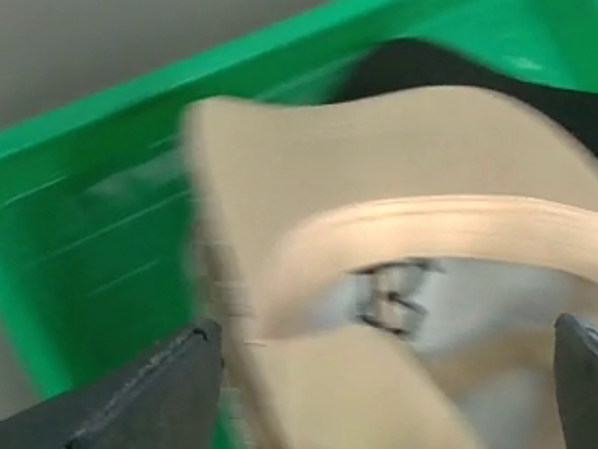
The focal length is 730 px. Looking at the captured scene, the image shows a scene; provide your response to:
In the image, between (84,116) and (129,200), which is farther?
(129,200)

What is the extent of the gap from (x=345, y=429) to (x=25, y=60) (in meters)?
0.260

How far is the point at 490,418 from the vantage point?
0.927 ft

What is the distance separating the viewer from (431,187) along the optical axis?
298mm

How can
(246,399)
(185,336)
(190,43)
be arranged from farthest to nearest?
(190,43) → (246,399) → (185,336)

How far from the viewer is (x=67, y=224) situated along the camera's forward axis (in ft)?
1.205

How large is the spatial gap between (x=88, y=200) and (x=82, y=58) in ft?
0.249

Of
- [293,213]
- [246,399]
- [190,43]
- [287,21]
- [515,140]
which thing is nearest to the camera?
[246,399]

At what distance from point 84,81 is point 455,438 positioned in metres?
0.265

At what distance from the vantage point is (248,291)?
0.783ft

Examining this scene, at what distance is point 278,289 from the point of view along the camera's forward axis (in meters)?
0.255

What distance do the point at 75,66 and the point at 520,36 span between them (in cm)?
27.0

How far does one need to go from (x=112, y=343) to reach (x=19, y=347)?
6.5 cm

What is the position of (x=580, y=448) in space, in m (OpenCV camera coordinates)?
(0.049, 0.039, 0.121)

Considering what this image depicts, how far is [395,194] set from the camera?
297mm

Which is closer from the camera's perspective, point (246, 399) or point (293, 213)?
point (246, 399)

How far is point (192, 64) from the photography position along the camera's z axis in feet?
1.115

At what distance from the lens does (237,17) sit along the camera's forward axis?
0.414 metres

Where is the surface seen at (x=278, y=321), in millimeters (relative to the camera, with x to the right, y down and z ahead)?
(-6, 33, 249)

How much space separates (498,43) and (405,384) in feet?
0.967

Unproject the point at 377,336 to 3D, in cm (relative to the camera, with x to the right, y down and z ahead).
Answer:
(2.5, 3.6, 23.2)

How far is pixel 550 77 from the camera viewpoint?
1.513ft
